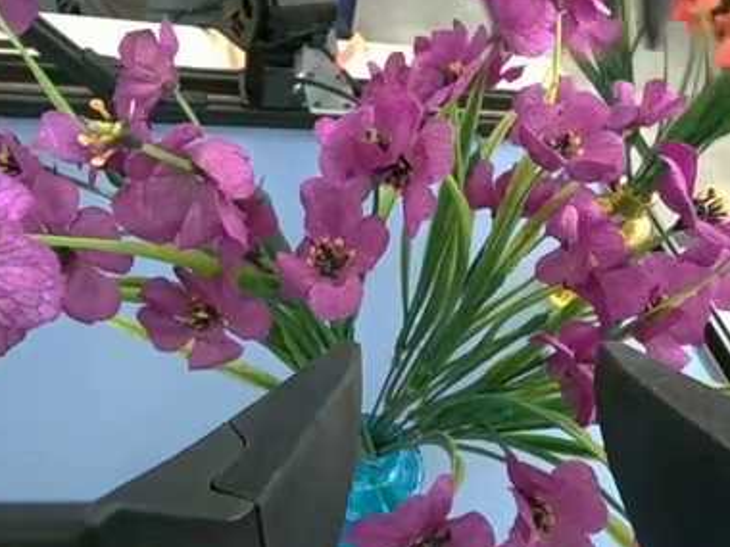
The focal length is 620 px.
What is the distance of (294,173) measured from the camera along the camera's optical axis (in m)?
0.604

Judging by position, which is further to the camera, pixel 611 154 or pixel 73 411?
pixel 73 411

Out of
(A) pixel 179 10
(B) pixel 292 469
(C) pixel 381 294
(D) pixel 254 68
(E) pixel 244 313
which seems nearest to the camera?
(B) pixel 292 469

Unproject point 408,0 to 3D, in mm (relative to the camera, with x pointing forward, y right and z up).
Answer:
(2762, 198, 1215)

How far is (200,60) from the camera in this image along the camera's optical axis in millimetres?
693

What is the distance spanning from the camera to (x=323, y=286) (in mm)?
157

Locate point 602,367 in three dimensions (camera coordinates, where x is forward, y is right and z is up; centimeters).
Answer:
(10.0, 3.9, -1.6)

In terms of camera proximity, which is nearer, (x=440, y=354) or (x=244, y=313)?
(x=244, y=313)

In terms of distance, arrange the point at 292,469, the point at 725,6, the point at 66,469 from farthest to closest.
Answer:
the point at 66,469, the point at 725,6, the point at 292,469

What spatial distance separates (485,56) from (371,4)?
270.0cm

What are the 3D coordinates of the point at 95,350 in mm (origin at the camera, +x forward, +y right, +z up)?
(451, -183, -53)

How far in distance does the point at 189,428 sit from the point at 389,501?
161mm

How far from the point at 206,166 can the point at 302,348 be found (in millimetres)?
66

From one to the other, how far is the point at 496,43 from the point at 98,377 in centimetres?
35.7

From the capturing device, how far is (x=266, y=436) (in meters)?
0.073

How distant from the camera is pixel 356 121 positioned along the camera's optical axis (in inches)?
6.29

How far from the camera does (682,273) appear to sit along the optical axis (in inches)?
5.91

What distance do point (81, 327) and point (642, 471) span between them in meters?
0.445

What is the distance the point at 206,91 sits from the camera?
2.125 feet

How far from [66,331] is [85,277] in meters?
0.335

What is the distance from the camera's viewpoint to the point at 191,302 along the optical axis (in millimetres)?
169

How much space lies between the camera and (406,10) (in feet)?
8.863

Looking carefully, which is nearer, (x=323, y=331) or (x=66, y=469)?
(x=323, y=331)
